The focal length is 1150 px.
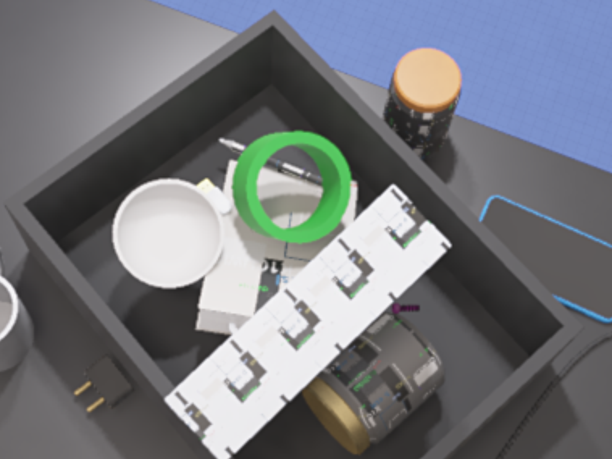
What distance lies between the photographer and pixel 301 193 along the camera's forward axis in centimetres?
107.6

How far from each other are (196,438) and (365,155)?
31.4 centimetres

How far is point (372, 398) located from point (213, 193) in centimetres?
23.6

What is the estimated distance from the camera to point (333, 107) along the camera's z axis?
3.488 feet

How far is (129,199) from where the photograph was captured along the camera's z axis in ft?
3.261

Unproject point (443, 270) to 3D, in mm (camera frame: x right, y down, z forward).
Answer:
(131, 39, 1097)

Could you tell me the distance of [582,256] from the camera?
43.35 inches

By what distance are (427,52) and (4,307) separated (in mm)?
453

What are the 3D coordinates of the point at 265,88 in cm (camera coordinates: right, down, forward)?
(-4.1, -14.3, 115.8)

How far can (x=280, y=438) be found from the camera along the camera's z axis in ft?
3.398

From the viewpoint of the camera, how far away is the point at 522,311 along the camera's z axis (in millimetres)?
1012

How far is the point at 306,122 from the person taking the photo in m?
1.147

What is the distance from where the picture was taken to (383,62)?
6.400 feet

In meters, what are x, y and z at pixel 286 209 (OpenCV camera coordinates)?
(-0.018, -0.019, 1.059)

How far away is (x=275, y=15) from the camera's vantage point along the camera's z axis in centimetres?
105.5
